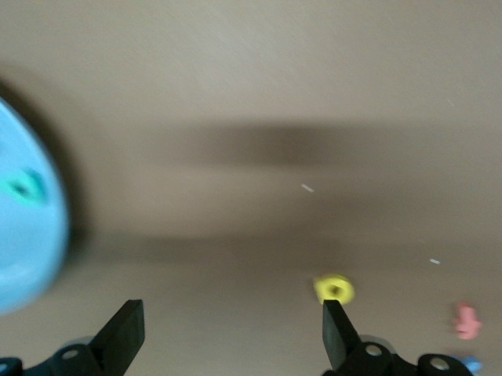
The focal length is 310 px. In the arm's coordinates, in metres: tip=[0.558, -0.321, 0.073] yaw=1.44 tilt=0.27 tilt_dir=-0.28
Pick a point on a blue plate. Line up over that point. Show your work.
Blue plate: at (34, 211)
Spot straight below the gripper: (244, 234)
Error right in the picture ≈ -0.159 m
Error up in the picture ≈ 0.026 m
Picture right, in the arm's axes = (cos(yaw), sin(yaw)) = (cos(1.44), sin(1.44)) = (0.130, 0.991)
Picture up, in the arm's axes = (-sin(yaw), cos(yaw)) = (-0.991, 0.130)
Move = error right × picture right + error up × picture up = -0.159 × (0.130, 0.991) + 0.026 × (-0.991, 0.130) = (-0.046, -0.154) m
Target = tip + move = (0.558, -0.321) + (-0.046, -0.154) = (0.512, -0.475) m
Length of the move = √((-0.046)² + (-0.154)²) = 0.161 m
Already lined up (within 0.02 m)? 0.161 ≥ 0.02, so no
